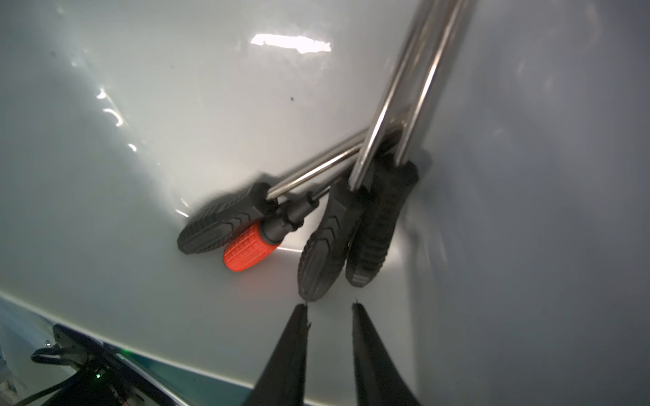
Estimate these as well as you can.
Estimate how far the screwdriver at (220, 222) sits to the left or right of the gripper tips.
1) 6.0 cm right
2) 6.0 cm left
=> 2) 6.0 cm left
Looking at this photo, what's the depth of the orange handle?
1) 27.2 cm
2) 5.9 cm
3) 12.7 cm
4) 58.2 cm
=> 3) 12.7 cm
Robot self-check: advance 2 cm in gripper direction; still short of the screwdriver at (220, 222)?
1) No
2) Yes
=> 2) Yes
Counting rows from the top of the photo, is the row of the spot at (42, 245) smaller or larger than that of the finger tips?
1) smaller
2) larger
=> 1) smaller
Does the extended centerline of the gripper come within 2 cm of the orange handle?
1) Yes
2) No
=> 2) No
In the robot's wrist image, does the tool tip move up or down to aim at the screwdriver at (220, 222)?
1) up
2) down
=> 1) up
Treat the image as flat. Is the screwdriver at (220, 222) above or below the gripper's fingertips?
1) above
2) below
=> 1) above
